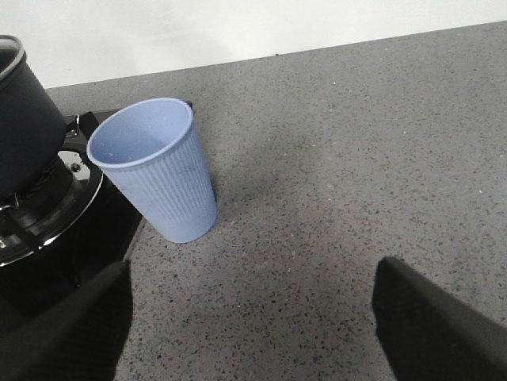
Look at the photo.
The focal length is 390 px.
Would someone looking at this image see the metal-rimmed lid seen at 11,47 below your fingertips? no
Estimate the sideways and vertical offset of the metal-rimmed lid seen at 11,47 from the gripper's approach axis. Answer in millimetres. left: 218 millimetres, up: 61 millimetres
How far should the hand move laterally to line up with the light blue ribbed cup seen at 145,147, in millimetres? left: 94 millimetres
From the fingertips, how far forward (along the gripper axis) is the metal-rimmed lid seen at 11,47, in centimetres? approximately 27.7 centimetres
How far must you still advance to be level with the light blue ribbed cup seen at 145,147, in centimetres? approximately 22.9 centimetres
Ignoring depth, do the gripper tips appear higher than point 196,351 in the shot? yes
